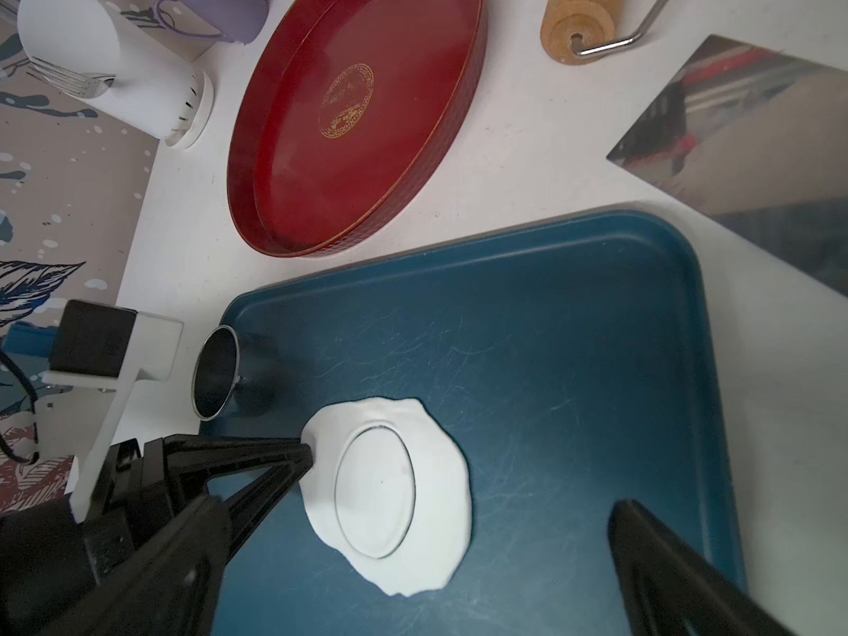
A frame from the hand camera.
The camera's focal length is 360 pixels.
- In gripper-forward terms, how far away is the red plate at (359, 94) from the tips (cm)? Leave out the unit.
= 31.0
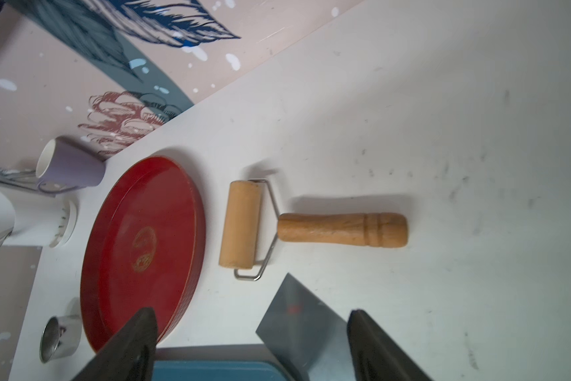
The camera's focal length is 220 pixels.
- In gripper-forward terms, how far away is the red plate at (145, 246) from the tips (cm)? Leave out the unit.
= 24.0
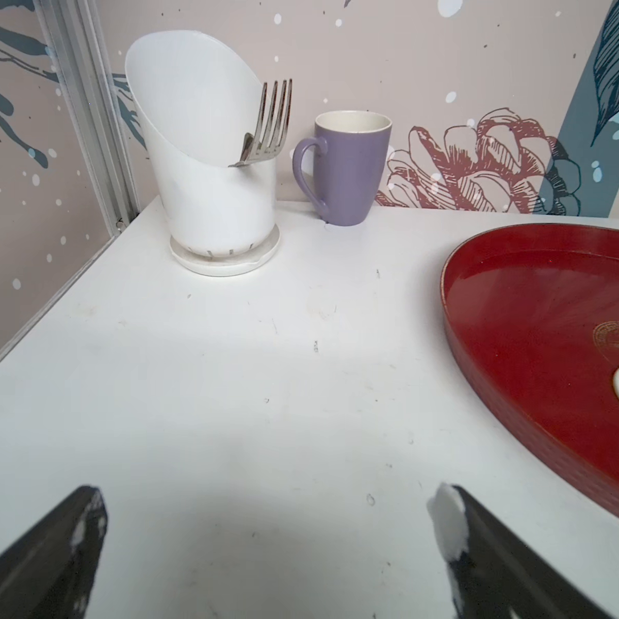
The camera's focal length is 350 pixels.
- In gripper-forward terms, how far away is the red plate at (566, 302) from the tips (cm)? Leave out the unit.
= 20.8
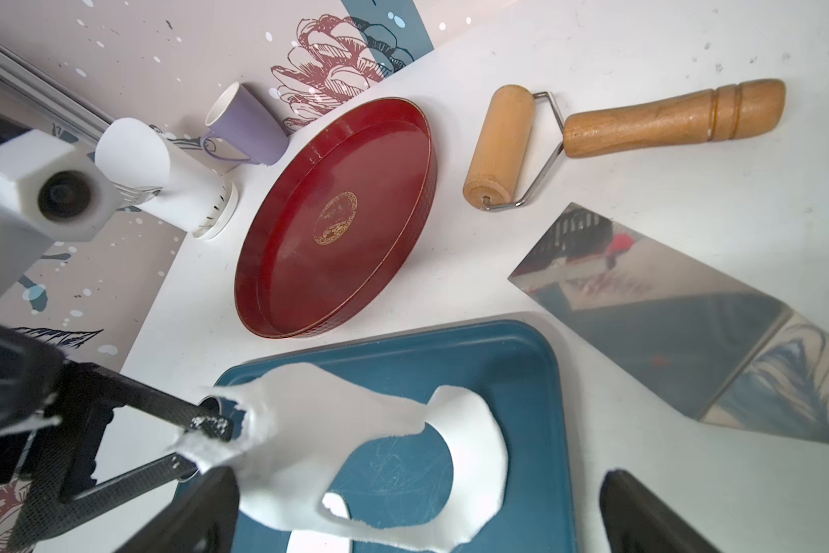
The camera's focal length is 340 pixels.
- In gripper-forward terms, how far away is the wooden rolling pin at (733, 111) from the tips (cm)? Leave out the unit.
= 15.5
